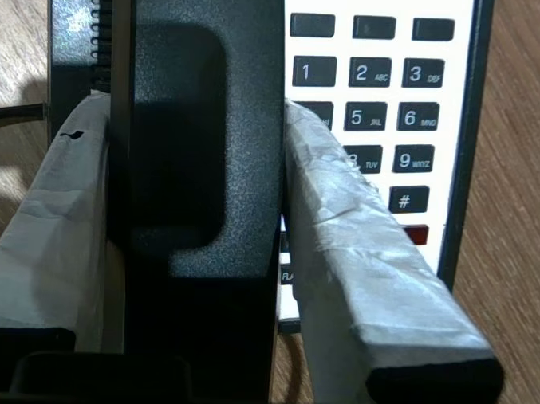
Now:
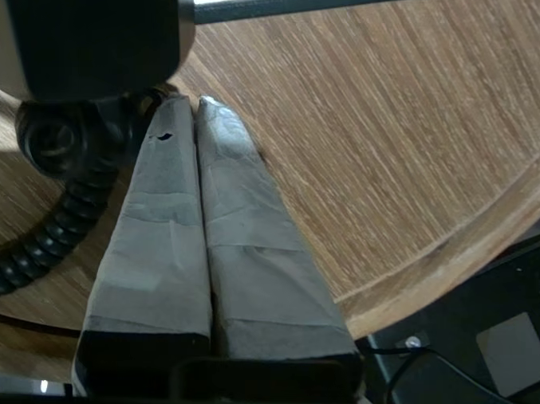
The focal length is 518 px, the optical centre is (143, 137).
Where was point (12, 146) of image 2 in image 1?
hidden
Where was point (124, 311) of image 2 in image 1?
on the gripper
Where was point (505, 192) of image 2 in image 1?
out of view
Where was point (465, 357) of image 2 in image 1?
out of view
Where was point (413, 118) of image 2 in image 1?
hidden
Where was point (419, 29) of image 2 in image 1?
hidden
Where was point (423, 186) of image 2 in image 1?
out of view
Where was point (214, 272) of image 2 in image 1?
on the gripper
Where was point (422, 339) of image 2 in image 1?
out of view
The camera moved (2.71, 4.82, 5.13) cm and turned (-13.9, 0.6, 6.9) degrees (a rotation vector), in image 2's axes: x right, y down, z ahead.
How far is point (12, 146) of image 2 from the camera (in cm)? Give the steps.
Same point in image 1: hidden, so can't triangulate
Estimated depth ≈ 17.2 cm
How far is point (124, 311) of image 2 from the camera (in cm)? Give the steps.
Same point in image 1: it moves with the camera, so can't triangulate
Estimated depth ≈ 7.6 cm
